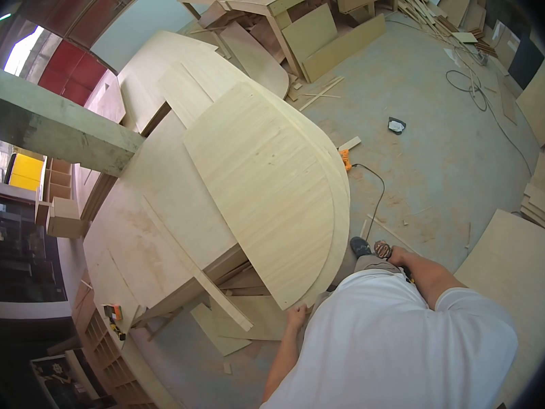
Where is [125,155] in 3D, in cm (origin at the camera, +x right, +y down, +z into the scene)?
(-129.2, -43.0, 148.4)

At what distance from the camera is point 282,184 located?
0.958 m

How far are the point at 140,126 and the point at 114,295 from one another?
1739mm

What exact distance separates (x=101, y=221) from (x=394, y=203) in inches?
103.83

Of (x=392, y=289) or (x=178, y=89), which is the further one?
(x=178, y=89)

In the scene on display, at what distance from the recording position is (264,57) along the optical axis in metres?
1.719

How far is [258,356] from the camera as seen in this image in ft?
4.526

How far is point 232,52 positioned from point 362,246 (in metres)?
2.409

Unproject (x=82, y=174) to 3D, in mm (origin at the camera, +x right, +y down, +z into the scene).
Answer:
(-2737, -429, 2066)

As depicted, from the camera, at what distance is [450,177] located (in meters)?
1.167

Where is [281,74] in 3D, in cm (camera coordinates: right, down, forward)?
(9.0, -117.3, 162.9)

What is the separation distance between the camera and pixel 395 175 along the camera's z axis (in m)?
1.319

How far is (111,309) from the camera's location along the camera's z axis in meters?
1.262

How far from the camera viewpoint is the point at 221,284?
1.508 meters

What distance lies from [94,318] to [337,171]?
3.472 meters

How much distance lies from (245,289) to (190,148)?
1112mm

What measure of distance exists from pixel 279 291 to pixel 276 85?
163.5 cm

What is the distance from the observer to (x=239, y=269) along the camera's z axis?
153.4cm

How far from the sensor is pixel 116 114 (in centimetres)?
191.2
